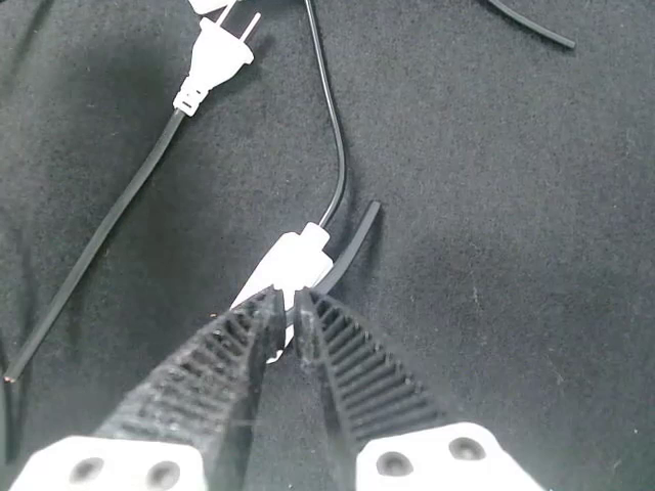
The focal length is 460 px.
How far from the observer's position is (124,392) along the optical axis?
0.19 metres

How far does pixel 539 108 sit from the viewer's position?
20.0 cm

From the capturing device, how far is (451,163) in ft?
0.65

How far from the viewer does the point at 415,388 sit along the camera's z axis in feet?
0.30

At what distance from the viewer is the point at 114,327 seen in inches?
7.66

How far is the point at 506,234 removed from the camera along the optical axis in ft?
0.64

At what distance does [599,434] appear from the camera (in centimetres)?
18.3

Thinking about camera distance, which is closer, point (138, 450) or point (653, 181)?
point (138, 450)

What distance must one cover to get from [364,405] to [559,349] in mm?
134

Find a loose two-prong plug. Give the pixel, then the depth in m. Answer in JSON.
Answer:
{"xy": [220, 57], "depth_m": 0.199}

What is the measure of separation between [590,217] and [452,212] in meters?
0.06

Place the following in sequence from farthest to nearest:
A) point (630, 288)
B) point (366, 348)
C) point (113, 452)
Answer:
1. point (630, 288)
2. point (366, 348)
3. point (113, 452)

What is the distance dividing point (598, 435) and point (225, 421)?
0.548ft

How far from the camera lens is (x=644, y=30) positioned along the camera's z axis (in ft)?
0.67

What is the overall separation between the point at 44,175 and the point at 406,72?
0.16 metres

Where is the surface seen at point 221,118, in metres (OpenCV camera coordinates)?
(-0.044, -0.053, 0.204)

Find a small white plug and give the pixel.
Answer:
(296, 262)

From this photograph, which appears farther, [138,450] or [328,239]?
[328,239]

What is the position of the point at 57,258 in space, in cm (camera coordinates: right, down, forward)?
(-11.2, 0.8, 19.9)
